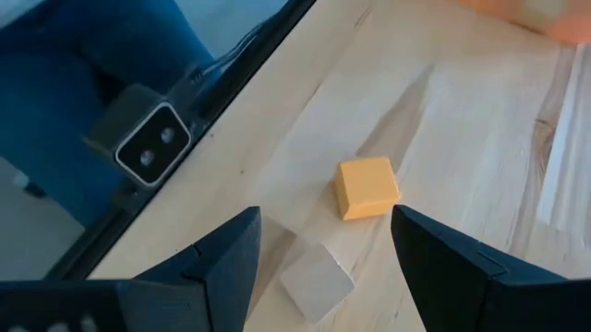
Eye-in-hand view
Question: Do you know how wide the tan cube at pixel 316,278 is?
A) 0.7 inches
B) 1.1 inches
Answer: B)

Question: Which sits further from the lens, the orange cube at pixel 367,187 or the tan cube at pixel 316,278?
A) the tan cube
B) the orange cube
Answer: B)

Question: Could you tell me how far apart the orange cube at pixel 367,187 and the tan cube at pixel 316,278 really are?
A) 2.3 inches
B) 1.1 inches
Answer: A)

